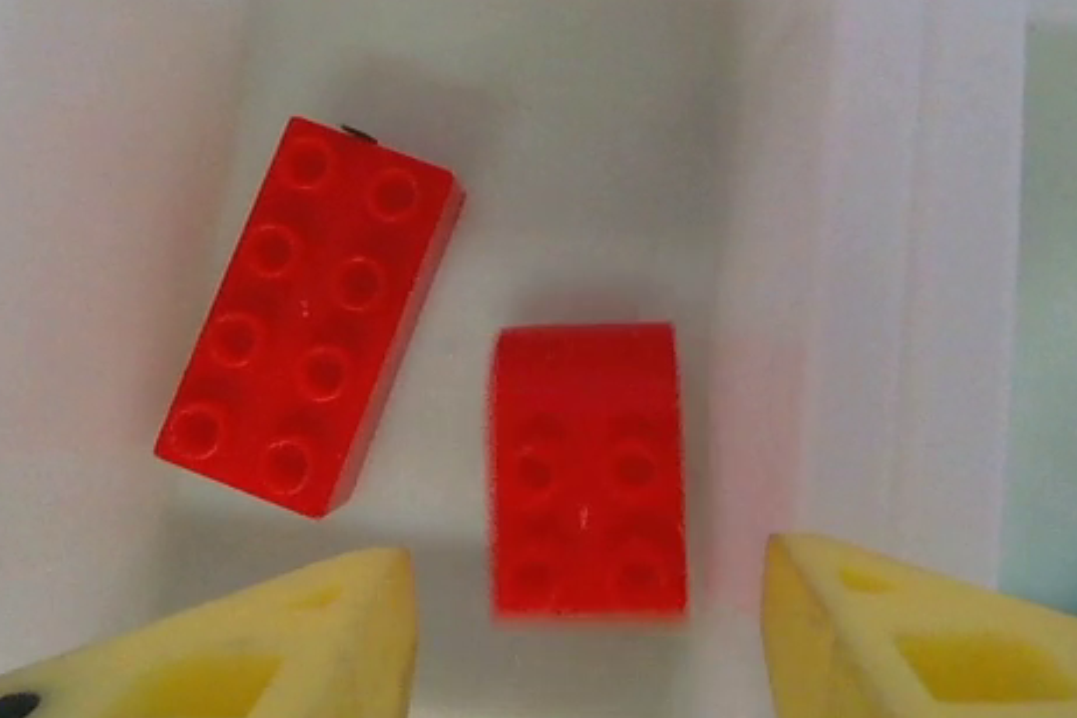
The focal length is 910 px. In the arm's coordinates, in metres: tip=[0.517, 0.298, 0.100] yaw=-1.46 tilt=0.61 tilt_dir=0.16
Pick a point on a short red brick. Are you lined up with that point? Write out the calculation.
Short red brick: at (586, 465)
Where the gripper would land, going straight down: (599, 511)
Offset right in the image: about -0.002 m
Offset up in the image: about 0.008 m
Image right, in the arm's axes = (cos(yaw), sin(yaw)) = (cos(-1.46), sin(-1.46)) = (0.111, -0.994)
Image up, in the arm's axes = (-sin(yaw), cos(yaw)) = (0.994, 0.111)
Move = offset right * image right + offset up * image up = -0.002 * (0.111, -0.994) + 0.008 * (0.994, 0.111) = (0.008, 0.003) m
Goal = tip + move = (0.517, 0.298) + (0.008, 0.003) = (0.525, 0.301) m
Length of the move = sqrt(0.008^2 + 0.003^2) = 0.009 m
Lined up (within 0.02 m)? 0.009 < 0.02, so yes
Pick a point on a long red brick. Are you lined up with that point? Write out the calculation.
Long red brick: at (311, 311)
Where the gripper would land, going straight down: (599, 511)
Offset right in the image: about -0.047 m
Offset up in the image: about 0.034 m
Image right, in the arm's axes = (cos(yaw), sin(yaw)) = (cos(-1.46), sin(-1.46)) = (0.111, -0.994)
Image up, in the arm's axes = (-sin(yaw), cos(yaw)) = (0.994, 0.111)
Move = offset right * image right + offset up * image up = -0.047 * (0.111, -0.994) + 0.034 * (0.994, 0.111) = (0.029, 0.050) m
Goal = tip + move = (0.517, 0.298) + (0.029, 0.050) = (0.546, 0.348) m
Length of the move = sqrt(0.029^2 + 0.050^2) = 0.058 m
Lined up (within 0.02 m)? 0.058 >= 0.02, so no
